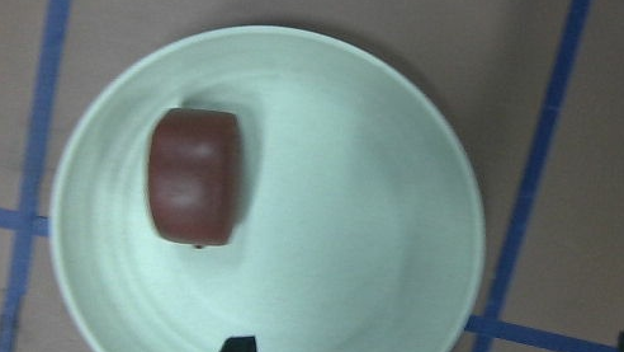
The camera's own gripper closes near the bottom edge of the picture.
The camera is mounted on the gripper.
<question>the depth at the plate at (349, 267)?</question>
<answer>30.1 cm.</answer>
<question>For alignment with the plate, would you move the gripper left or right?</question>
<answer>Left.</answer>
